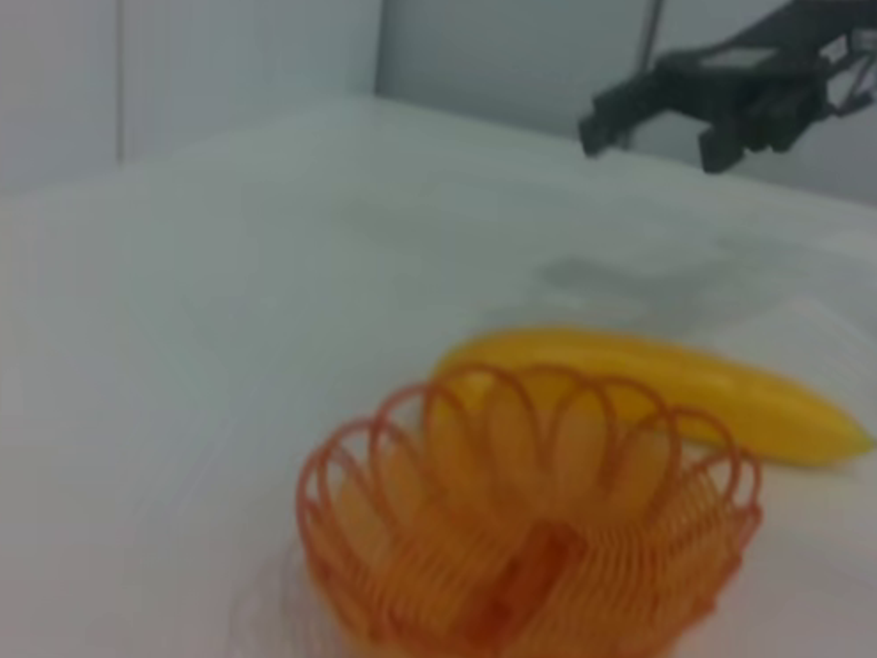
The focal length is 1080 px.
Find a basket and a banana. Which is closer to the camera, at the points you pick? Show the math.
Basket: pixel (525, 541), depth ≈ 35.7 cm
Banana: pixel (776, 419), depth ≈ 44.0 cm
Depths: 35.7 < 44.0
Closer: basket
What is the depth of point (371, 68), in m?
1.03
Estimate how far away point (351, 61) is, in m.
0.99
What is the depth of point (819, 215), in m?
0.79
